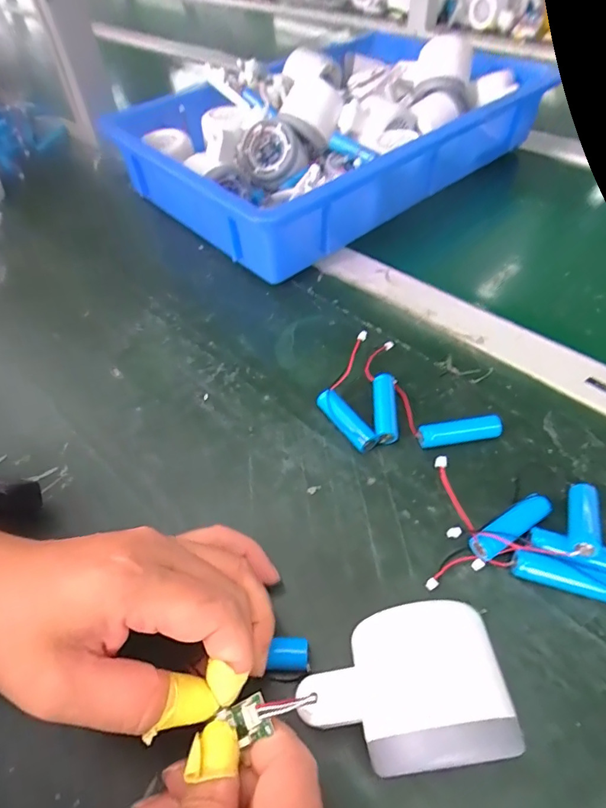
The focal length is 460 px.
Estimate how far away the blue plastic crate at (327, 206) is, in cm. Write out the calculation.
Endpoints: (152, 204), (557, 68)
Physical size ≈ 47.0 cm
Size in pixels = √((557 − 152)² + (204 − 68)²) = 427 px
Distance = focal length × physical size ÷ size in pixels = 460 × 47.0 ÷ 427 = 50.6 cm
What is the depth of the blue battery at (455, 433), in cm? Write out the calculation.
Endpoints: (417, 438), (502, 425)
Physical size ≈ 5.6 cm
Size in pixels = √((502 − 417)² + (438 − 425)²) = 86 px
Distance = focal length × physical size ÷ size in pixels = 460 × 5.6 ÷ 86 = 30.0 cm
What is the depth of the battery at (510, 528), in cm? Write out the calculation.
Endpoints: (474, 554), (546, 498)
Physical size ≈ 5.1 cm
Size in pixels = √((546 − 474)² + (554 − 498)²) = 91 px
Distance = focal length × physical size ÷ size in pixels = 460 × 5.1 ÷ 91 = 25.8 cm
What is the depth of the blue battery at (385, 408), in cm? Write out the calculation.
Endpoints: (381, 373), (387, 444)
Physical size ≈ 4.8 cm
Size in pixels = √((387 − 381)² + (444 − 373)²) = 71 px
Distance = focal length × physical size ÷ size in pixels = 460 × 4.8 ÷ 71 = 31.1 cm
